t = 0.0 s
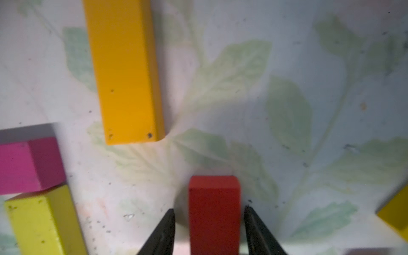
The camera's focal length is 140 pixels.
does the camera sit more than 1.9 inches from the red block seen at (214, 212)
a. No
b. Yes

b.

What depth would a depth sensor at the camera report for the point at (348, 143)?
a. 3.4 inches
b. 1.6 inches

a.

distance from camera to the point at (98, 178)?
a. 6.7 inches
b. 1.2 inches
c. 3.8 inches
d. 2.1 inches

c.

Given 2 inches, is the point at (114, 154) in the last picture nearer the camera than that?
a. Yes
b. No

b.

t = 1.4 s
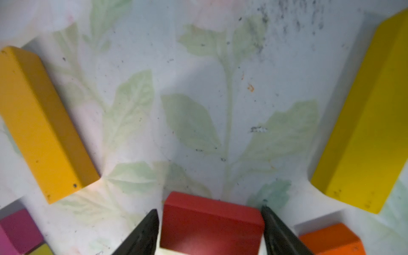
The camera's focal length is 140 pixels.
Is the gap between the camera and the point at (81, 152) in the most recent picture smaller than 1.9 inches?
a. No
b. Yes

a.

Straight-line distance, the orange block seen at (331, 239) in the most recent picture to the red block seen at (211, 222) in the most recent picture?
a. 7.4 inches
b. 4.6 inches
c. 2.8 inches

c.

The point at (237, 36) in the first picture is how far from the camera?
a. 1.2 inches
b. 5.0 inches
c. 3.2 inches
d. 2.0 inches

c.

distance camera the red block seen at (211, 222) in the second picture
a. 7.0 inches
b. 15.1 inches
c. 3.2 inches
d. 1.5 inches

c.

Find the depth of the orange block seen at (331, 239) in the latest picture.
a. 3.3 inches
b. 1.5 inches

a.

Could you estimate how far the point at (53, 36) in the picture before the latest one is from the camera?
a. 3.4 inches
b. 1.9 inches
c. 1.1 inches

a.

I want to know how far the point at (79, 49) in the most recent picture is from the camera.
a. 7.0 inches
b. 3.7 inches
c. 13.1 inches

b.

